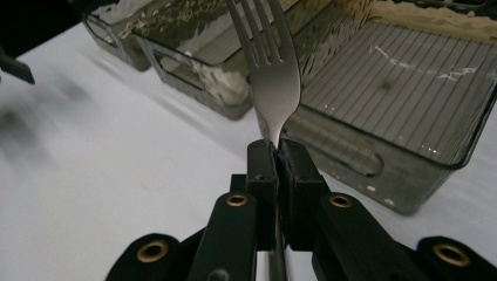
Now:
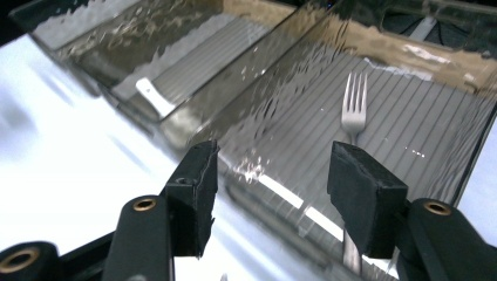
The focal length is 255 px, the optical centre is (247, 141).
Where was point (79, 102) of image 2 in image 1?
[128, 78]
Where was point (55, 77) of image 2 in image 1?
[104, 59]
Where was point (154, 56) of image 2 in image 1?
[195, 32]
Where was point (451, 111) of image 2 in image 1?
[478, 62]
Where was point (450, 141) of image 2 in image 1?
[478, 85]
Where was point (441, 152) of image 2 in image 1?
[470, 95]
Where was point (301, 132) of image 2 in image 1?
[336, 87]
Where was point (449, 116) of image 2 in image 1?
[476, 66]
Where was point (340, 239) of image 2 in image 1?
hidden
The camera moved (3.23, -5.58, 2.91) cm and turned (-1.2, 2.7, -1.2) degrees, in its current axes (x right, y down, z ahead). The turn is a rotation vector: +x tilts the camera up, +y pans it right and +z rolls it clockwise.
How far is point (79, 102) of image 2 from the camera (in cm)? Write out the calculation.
In image 1: (128, 78)
Lens distortion: small
Without the rotation = (128, 78) rotated by (1.2, -2.7, 1.2) degrees = (114, 68)
Disparity in x = 114 - 79 = 35 px
Pixels from centre = 114 - 247 = -133 px
Depth = (focal length * move right - pixels from centre * move ahead) / disparity = (255 * 3.23 - (-133) * 2.91) / 35 = (823.65 - (-387.03)) / 35 = 1210.68 / 35 = 34.6 cm
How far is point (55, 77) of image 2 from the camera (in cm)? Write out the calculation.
In image 1: (104, 59)
Lens distortion: small
Without the rotation = (104, 59) rotated by (1.2, -2.7, 1.2) degrees = (89, 47)
Disparity in x = 89 - 55 = 34 px
Pixels from centre = 89 - 247 = -158 px
Depth = (focal length * move right - pixels from centre * move ahead) / disparity = (255 * 3.23 - (-158) * 2.91) / 34 = (823.65 - (-459.78)) / 34 = 1283.43 / 34 = 37.7 cm
